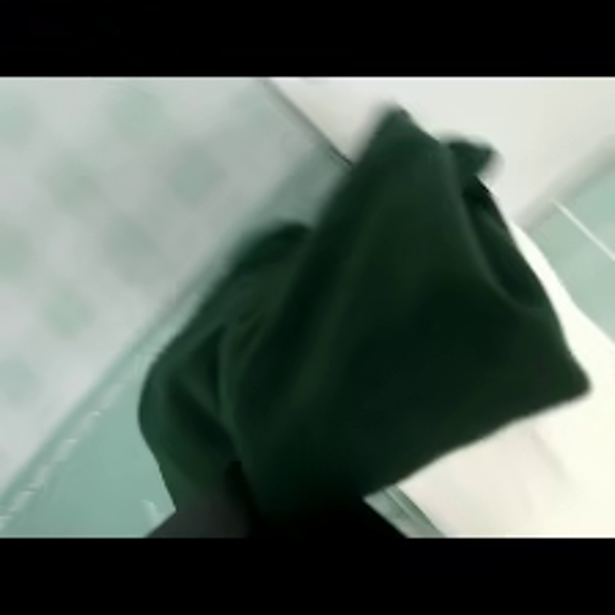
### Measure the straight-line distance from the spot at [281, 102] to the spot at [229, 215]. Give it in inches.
3.8 inches

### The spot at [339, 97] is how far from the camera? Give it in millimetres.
475 millimetres

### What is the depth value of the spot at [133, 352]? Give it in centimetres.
54.9 centimetres

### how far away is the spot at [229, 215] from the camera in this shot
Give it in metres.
0.511 metres

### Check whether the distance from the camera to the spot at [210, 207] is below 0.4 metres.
no

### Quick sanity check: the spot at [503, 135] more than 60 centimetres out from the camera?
no

